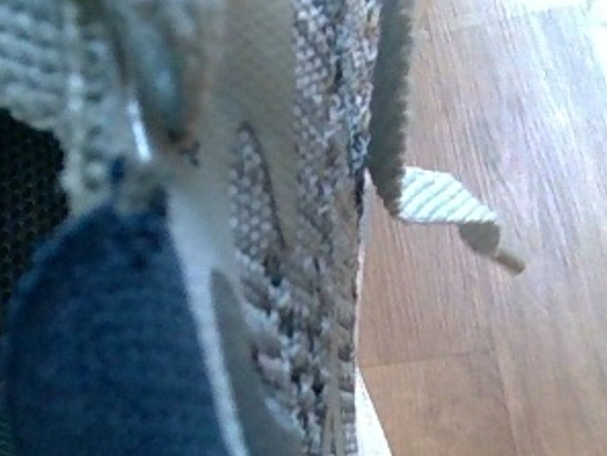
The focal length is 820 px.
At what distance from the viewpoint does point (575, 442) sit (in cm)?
48.9

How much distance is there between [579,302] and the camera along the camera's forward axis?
520 millimetres

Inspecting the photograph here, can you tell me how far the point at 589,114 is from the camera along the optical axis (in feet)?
1.856

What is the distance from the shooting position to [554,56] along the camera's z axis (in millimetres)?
588

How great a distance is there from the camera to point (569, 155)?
0.557 m

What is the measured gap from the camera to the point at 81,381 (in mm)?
58

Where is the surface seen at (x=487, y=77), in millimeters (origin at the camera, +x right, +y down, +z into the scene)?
(126, -104, 592)

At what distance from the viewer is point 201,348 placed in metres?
0.061

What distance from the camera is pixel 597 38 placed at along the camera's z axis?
58.8 cm

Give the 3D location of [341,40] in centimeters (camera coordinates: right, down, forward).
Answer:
(0.4, -1.8, 8.3)

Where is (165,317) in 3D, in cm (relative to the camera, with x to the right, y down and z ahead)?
(-1.0, 0.7, 6.0)

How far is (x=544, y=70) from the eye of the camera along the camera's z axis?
58.5cm
